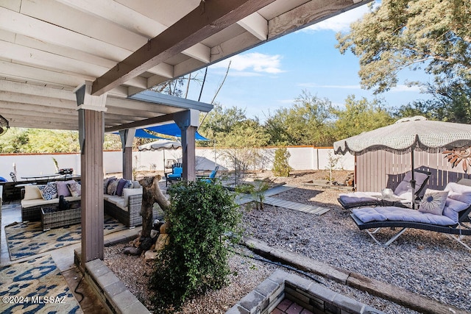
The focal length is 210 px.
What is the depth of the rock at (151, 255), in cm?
275.4
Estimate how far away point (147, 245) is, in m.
2.973
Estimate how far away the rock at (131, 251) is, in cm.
293.0
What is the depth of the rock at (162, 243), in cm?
287.0
